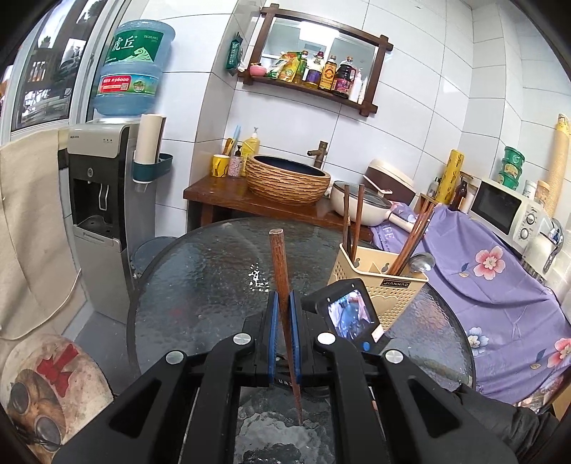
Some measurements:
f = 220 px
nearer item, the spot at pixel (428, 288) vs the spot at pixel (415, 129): spot at pixel (428, 288)
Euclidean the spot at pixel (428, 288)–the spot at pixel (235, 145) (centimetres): 109.9
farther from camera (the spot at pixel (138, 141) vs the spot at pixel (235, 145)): spot at pixel (235, 145)
